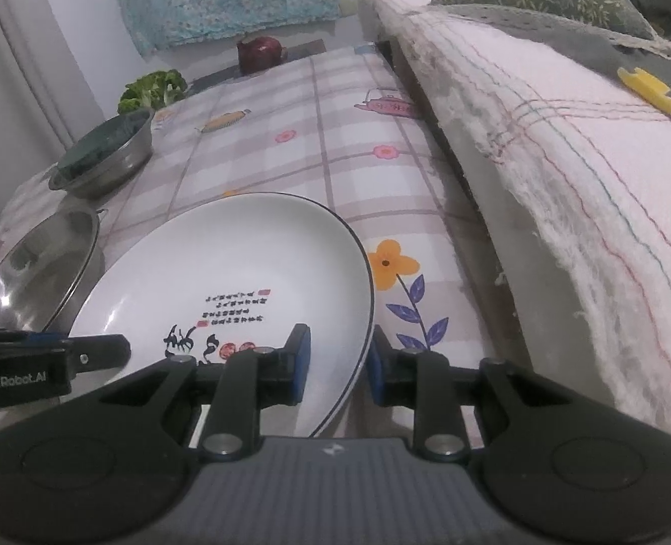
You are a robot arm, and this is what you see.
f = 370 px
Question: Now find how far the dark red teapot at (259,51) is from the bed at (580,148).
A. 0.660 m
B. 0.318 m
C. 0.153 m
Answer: A

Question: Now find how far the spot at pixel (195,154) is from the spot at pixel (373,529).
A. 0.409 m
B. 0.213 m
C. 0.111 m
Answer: A

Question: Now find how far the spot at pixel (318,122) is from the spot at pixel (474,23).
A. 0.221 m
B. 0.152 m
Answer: A

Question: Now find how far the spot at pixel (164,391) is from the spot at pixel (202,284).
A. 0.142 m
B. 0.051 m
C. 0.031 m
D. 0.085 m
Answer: A

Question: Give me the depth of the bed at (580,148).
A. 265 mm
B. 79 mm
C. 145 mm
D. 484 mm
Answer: C

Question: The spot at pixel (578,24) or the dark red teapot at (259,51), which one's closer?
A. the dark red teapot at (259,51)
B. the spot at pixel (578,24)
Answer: B

